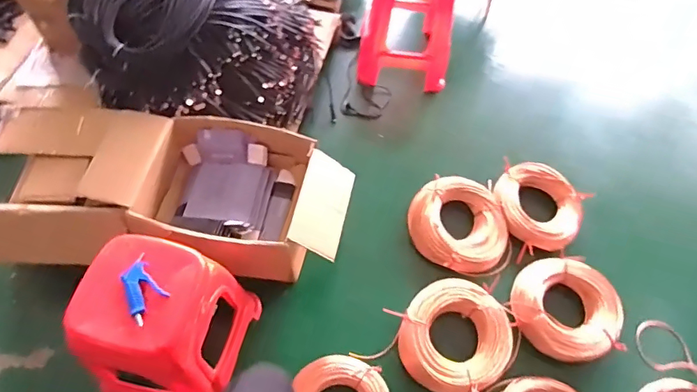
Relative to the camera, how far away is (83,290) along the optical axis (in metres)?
1.082

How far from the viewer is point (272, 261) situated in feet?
4.456

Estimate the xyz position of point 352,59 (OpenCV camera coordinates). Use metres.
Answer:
(0.016, -0.640, 2.181)

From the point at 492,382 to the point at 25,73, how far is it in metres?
2.061

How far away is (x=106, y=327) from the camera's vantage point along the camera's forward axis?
1048 mm

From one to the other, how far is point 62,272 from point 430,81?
5.211ft

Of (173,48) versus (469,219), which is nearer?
(173,48)

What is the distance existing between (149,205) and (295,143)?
0.513 metres

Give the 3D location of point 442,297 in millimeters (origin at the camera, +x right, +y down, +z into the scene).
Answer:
(320, 348, 1596)

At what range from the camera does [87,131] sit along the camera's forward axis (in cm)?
155.8

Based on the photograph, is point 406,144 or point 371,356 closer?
point 371,356

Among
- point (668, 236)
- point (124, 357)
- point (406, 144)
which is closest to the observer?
point (124, 357)

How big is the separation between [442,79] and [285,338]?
130.5 cm

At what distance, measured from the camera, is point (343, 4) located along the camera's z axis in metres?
2.292

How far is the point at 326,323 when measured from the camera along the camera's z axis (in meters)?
1.581

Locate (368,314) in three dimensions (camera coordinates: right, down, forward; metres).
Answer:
(0.069, 0.407, 1.603)

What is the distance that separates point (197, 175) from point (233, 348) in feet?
1.926

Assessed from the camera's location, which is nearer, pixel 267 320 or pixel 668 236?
pixel 267 320

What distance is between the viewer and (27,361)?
1.428m

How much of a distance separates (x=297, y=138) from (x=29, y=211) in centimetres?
84.9

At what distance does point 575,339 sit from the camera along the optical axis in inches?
62.64

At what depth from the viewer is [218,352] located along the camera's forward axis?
4.251 ft

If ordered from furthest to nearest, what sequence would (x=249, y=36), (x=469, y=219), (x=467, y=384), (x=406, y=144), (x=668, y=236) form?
(x=668, y=236) → (x=406, y=144) → (x=469, y=219) → (x=249, y=36) → (x=467, y=384)
